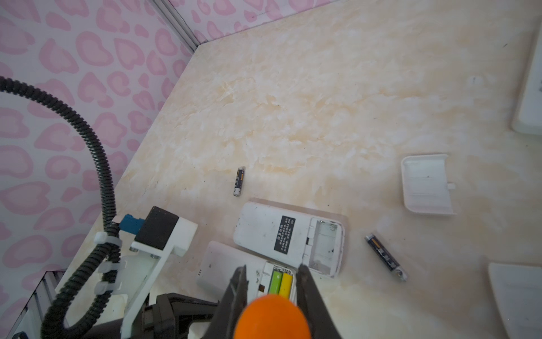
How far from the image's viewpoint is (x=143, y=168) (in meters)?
0.46

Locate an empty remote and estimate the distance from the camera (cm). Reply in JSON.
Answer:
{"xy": [264, 232], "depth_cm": 22.7}

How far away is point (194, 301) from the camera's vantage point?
0.19m

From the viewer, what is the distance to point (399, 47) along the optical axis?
266 millimetres

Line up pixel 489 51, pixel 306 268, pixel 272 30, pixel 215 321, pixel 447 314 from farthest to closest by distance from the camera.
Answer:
pixel 272 30
pixel 489 51
pixel 447 314
pixel 306 268
pixel 215 321

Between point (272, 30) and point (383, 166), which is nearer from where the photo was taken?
point (383, 166)

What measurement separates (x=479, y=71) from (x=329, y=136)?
0.17 metres

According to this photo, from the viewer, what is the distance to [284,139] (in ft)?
0.97

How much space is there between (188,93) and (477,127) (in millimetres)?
554

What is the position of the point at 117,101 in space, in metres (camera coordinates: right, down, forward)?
(-0.425, -0.179, 0.531)

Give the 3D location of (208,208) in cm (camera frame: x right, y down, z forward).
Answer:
(-9.9, 5.9, 30.9)

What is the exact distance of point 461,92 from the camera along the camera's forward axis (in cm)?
20.7

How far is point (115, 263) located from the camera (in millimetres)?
164

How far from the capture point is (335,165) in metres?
0.24

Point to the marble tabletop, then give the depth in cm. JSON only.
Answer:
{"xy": [293, 102], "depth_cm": 31.7}

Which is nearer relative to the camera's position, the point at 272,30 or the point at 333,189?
the point at 333,189

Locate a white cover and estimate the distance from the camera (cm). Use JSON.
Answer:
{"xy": [425, 183], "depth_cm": 18.7}

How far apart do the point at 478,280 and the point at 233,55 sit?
54.5 cm

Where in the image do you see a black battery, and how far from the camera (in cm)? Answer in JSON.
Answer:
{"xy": [239, 181], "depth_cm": 29.2}

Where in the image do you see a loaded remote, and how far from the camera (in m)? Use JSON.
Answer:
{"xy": [226, 264], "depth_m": 0.240}

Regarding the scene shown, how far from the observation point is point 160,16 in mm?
582

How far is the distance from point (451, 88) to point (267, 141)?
0.764ft
